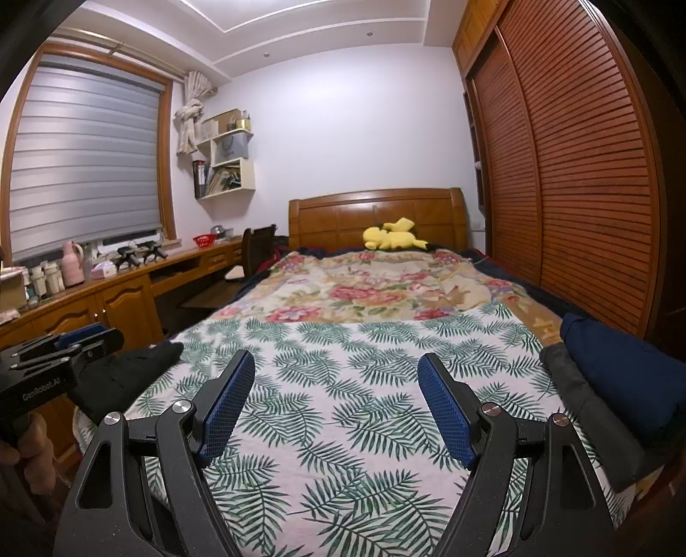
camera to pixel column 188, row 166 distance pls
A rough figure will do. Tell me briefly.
2.0 metres from the camera.

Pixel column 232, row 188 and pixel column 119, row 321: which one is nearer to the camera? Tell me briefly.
Pixel column 119, row 321 is closer to the camera.

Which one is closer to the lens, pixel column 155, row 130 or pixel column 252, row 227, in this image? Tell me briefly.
Looks like pixel column 155, row 130.

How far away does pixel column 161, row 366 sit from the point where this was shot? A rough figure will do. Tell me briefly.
Close to 0.6 metres.

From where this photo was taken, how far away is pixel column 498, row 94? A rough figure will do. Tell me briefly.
1.0 metres from the camera.

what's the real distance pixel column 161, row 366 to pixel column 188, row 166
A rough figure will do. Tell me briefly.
I get 2.1 metres.

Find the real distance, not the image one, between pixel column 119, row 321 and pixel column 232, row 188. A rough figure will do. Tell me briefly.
Estimated: 1.6 metres.

